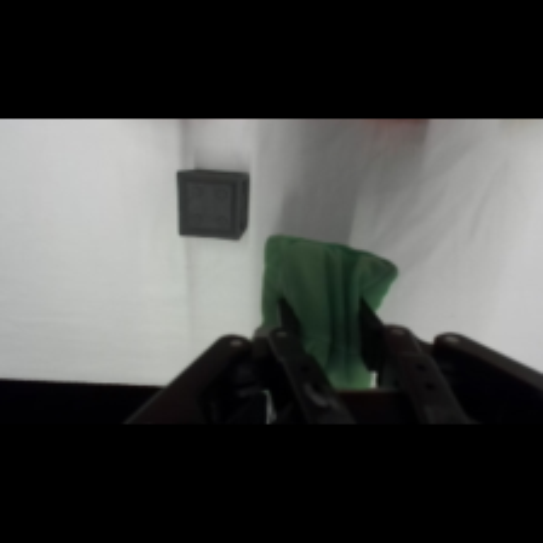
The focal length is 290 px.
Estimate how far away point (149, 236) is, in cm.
32.2
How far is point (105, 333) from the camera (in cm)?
37.0
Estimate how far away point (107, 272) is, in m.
0.341
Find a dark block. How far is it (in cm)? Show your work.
Pixel: (212, 204)
Edges: (213, 173), (213, 236)
Apparent size = 236 - 173 = 63 px
Physical size ≈ 5.4 cm
Distance from the camera = focal length × physical size / apparent size = 290 × 5.4 / 63 = 24.9 cm
